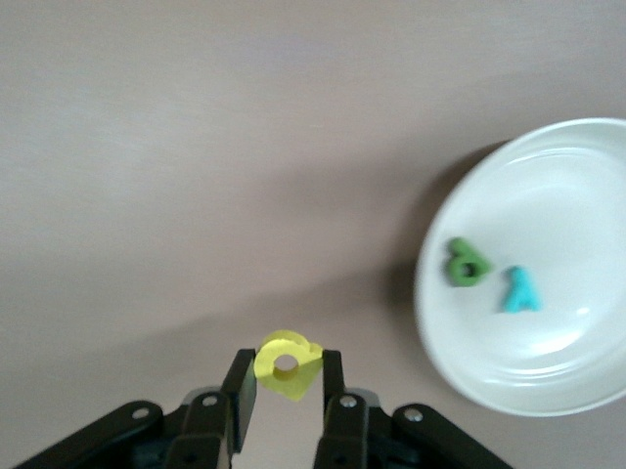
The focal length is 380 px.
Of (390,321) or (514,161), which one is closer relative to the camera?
(514,161)

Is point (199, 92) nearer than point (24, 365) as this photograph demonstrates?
Yes

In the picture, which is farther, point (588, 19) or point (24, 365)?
point (24, 365)

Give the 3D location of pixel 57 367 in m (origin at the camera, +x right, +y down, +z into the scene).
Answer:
(-0.176, 0.090, 0.255)

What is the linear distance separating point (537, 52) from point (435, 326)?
18.3 cm

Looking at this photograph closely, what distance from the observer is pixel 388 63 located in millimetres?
227

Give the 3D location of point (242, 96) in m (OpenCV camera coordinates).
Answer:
(-0.044, -0.084, 0.226)

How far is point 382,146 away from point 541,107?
0.104 m

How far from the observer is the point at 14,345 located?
25.0 cm

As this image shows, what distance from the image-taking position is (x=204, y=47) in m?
0.219

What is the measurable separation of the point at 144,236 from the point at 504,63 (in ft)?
0.818

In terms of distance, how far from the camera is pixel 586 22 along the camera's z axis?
0.753ft

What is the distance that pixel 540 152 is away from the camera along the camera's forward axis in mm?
235

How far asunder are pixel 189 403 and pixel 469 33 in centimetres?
24.5

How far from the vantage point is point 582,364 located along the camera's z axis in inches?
10.74

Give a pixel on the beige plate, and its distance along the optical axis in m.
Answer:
[577,371], 0.272 m

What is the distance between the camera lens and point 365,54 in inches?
8.86

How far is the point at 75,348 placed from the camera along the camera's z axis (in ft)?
0.829
